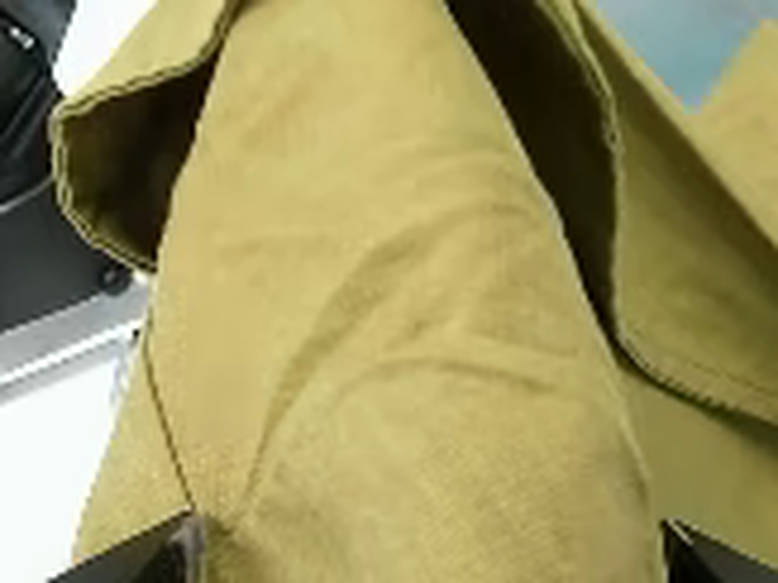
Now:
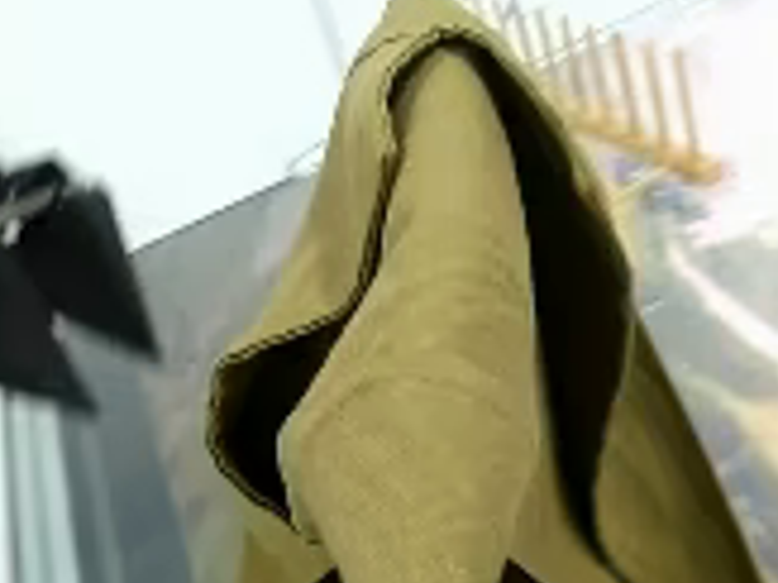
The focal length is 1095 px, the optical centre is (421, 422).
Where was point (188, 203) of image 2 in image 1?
out of view
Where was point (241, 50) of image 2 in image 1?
out of view
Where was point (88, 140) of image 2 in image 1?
out of view
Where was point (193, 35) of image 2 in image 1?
out of view
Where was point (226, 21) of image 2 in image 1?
out of view
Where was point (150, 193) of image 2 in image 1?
out of view
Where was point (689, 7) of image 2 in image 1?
out of view
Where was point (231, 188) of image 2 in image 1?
out of view
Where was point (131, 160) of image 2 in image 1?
out of view
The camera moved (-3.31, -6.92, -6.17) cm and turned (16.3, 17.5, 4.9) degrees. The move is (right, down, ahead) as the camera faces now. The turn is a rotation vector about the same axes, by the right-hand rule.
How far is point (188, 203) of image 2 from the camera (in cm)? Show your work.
In image 1: out of view, so can't triangulate
Depth by eye ≈ 110.1 cm
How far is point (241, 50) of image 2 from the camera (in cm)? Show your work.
In image 1: out of view, so can't triangulate
Depth by eye ≈ 105.2 cm
